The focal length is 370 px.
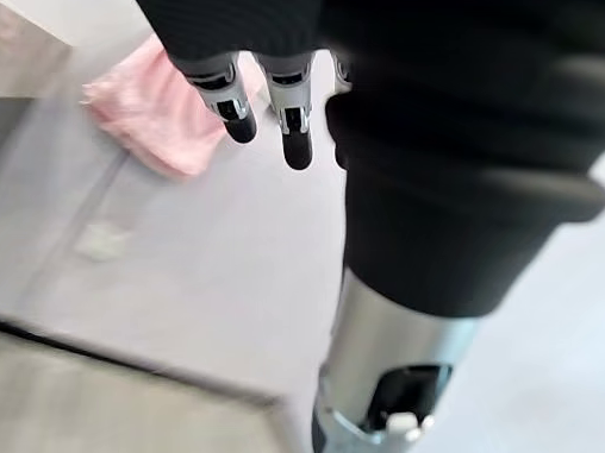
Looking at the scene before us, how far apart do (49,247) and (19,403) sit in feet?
1.112

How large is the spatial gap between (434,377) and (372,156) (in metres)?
0.076

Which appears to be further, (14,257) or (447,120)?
(14,257)

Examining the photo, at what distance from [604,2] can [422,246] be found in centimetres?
4.6

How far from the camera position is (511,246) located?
61 mm

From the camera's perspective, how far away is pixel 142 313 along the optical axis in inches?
41.89

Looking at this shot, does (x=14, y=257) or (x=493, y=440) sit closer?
(x=493, y=440)

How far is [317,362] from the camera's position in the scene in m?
1.161

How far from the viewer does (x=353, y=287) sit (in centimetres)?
10.4

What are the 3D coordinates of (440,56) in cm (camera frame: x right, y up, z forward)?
(1.8, 2.3, 4.9)

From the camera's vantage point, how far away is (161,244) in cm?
100.8

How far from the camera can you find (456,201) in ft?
0.192

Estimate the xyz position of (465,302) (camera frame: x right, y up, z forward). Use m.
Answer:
(0.041, -0.019, 0.091)

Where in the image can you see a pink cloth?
(156,117)

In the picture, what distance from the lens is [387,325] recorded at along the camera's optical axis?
0.100 m

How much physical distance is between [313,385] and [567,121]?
1.171m

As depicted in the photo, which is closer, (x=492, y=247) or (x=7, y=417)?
(x=492, y=247)

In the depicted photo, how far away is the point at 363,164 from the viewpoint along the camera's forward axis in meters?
0.063
